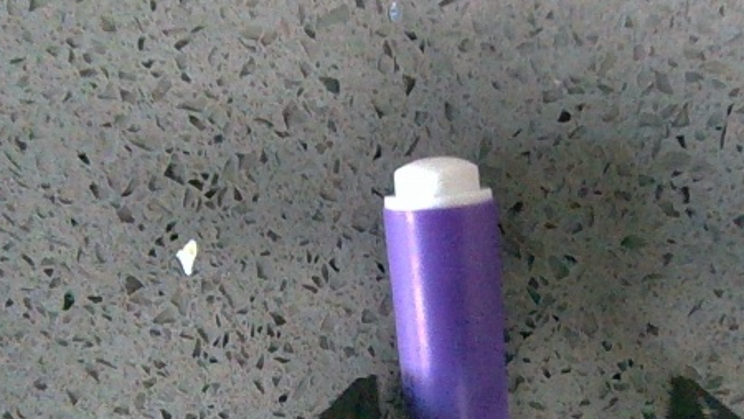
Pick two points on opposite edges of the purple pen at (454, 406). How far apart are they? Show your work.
Actual span ≈ 1.4 cm
Edges: (409, 409), (507, 403)
Span in pixels = √((507 − 409)² + (409 − 403)²) = 98 px
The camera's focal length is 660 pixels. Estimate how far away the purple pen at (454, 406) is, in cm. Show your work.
Distance = focal length × actual span ÷ span in pixels = 660 × 1.4 ÷ 98 = 9.4 cm
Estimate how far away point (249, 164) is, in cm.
9.7
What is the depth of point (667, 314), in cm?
10.0
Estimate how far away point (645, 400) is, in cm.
10.2
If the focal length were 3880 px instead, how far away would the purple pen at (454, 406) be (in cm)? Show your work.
Distance = focal length × actual span ÷ span in pixels = 3880 × 1.4 ÷ 98 = 55.4 cm
